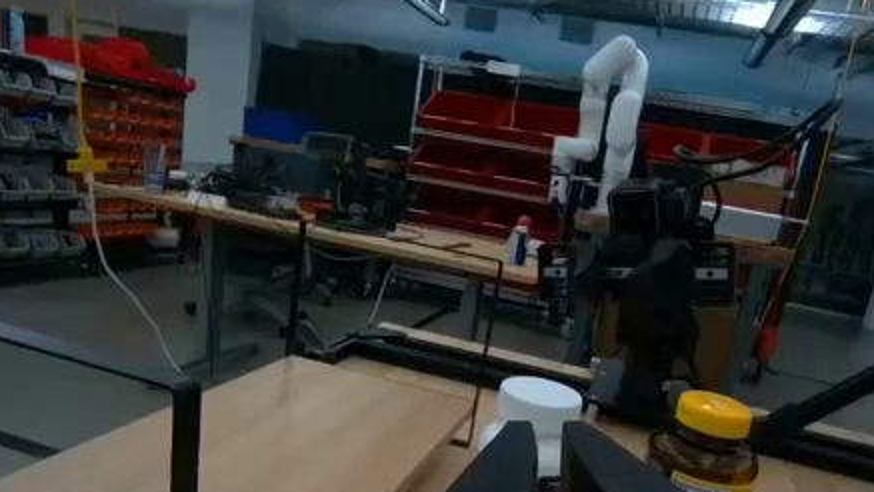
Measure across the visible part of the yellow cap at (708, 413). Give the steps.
True size: about 4.7 cm
Opposite edges: (677, 406), (750, 424)
Size in the image = sqrt((750 - 677)^2 + (424 - 406)^2) = 75 px
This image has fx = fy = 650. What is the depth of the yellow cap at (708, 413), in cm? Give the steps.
Distance from the camera = focal length * true size / size in the image = 650 * 4.7 / 75 = 40.7 cm
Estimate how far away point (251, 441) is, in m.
0.457
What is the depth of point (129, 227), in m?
4.309
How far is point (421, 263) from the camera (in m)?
2.328
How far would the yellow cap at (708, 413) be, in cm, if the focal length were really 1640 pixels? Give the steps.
Distance from the camera = focal length * true size / size in the image = 1640 * 4.7 / 75 = 102.8 cm
